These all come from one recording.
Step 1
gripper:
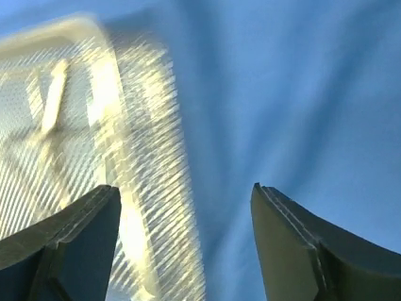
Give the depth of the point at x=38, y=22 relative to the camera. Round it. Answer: Around 0.34 m.
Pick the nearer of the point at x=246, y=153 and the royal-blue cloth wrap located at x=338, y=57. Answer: The royal-blue cloth wrap located at x=338, y=57.
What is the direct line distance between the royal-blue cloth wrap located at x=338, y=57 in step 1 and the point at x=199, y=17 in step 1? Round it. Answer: Around 0.09 m.
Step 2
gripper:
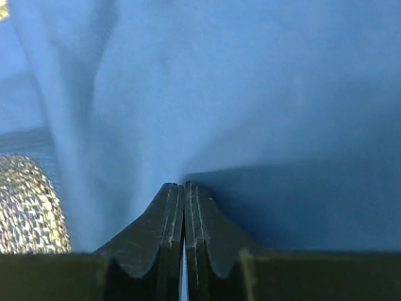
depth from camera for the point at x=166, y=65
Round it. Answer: Around 0.14 m.
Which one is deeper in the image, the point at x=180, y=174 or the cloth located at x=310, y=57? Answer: The point at x=180, y=174.
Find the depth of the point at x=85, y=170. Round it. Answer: Around 0.17 m.
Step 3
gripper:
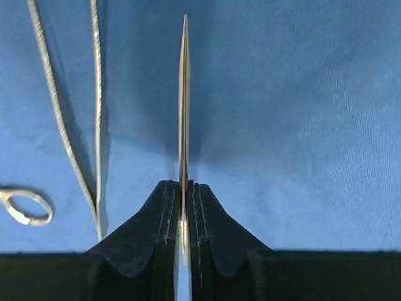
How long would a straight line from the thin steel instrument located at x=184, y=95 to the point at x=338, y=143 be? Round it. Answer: Around 0.07 m.
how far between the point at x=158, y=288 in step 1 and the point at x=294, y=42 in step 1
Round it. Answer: Around 0.18 m.
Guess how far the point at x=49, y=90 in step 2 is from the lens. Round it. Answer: Around 0.17 m.
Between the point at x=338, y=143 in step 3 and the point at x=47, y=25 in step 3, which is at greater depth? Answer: The point at x=338, y=143 in step 3.
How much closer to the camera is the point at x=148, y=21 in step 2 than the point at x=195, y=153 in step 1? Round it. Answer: 0.14 m.
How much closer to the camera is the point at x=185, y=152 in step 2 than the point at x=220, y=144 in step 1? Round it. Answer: 0.13 m.
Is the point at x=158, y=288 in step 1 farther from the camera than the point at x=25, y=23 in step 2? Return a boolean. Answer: True
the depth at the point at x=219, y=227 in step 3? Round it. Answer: Around 0.09 m.
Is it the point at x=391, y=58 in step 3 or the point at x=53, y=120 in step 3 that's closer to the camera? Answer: The point at x=391, y=58 in step 3.
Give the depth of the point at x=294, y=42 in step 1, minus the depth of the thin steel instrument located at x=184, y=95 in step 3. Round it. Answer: 0.08 m.
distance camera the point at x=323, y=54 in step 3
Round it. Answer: Around 0.12 m.
